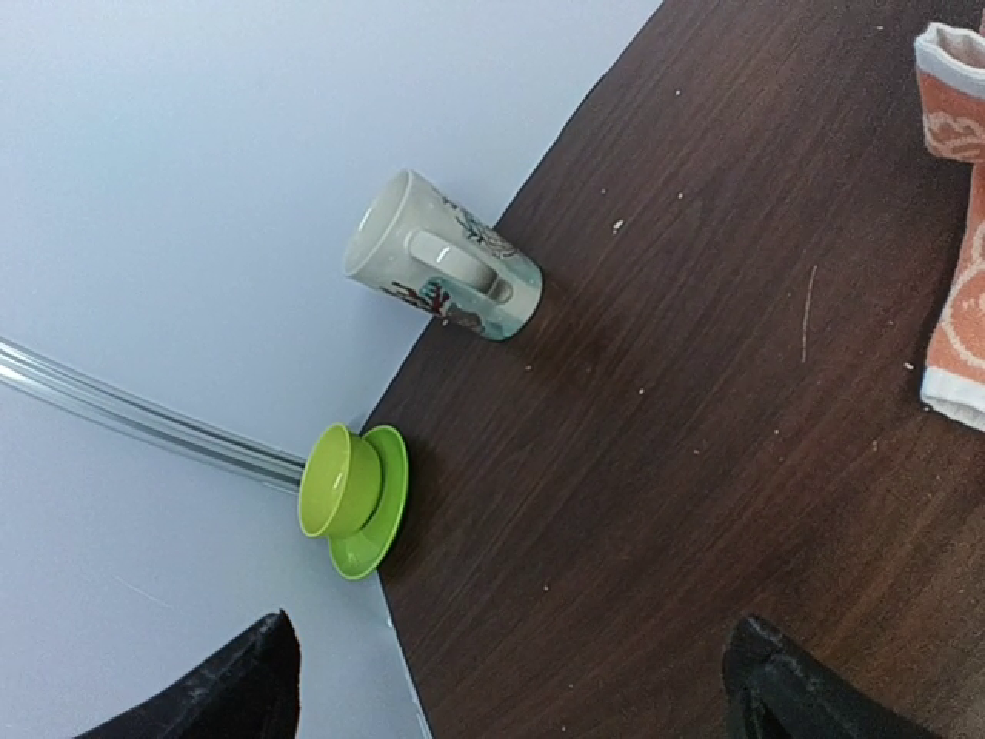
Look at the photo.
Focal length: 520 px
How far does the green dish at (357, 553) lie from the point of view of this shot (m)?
Maybe 0.453 m.
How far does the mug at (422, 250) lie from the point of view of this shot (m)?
Maybe 0.311 m.
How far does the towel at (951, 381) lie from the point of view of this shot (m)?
Maybe 0.151 m.
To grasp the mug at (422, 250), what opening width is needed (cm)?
Around 7.7 cm across.
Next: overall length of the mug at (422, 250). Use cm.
It's 15.7 cm long.
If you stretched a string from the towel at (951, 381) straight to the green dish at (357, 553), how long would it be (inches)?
Straight line: 18.2 in.
